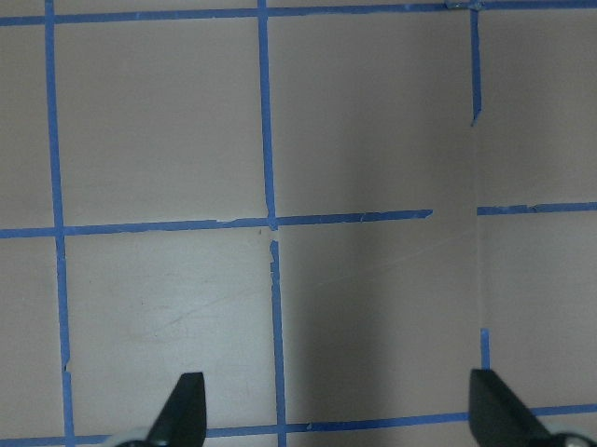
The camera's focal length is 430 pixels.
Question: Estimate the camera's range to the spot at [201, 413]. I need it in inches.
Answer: 5.6 in

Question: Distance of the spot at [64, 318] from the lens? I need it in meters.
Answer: 0.486 m

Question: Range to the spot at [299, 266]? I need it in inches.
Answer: 19.4 in

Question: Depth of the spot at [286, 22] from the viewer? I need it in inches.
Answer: 19.3 in

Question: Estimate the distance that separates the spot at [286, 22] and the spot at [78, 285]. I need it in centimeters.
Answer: 37.8 cm

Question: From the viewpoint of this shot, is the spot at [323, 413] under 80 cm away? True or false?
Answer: True

